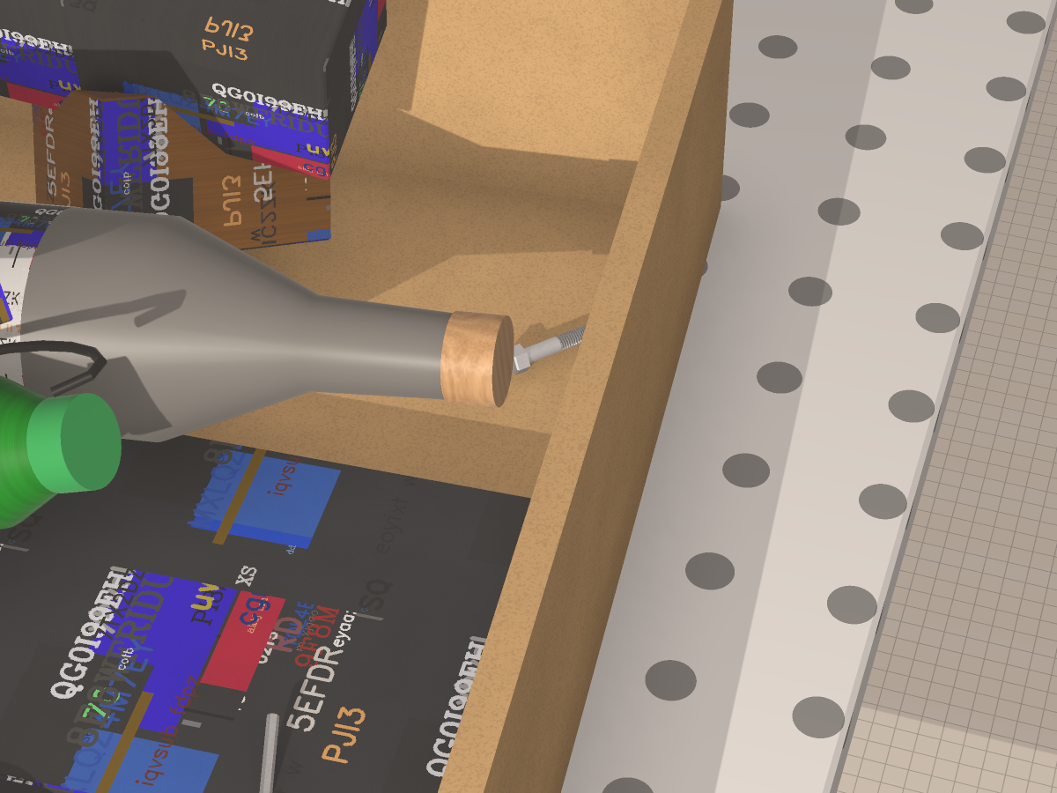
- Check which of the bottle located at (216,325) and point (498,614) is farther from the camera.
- The more distant is the bottle located at (216,325).
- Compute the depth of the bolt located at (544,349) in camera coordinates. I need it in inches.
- Close to 33.7 inches.
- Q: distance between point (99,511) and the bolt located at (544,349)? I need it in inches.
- Looks like 6.9 inches.
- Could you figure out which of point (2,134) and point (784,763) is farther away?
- That's point (2,134).
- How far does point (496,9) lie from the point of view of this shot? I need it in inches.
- Its depth is about 34.3 inches.
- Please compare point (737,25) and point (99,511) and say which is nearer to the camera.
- It's point (99,511).
